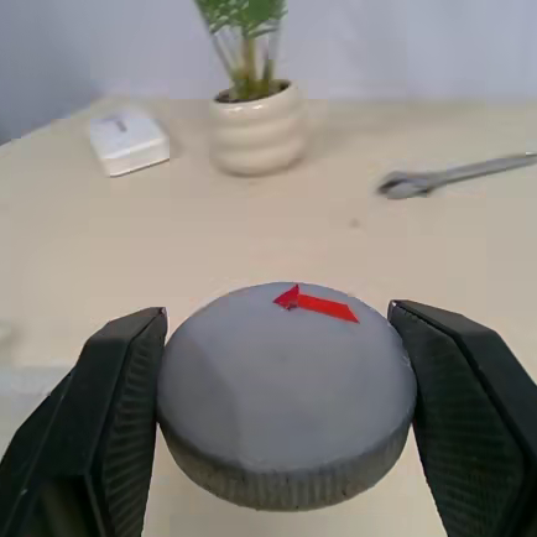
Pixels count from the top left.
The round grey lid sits 81 millimetres from the camera.
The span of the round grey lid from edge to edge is 44 millimetres.
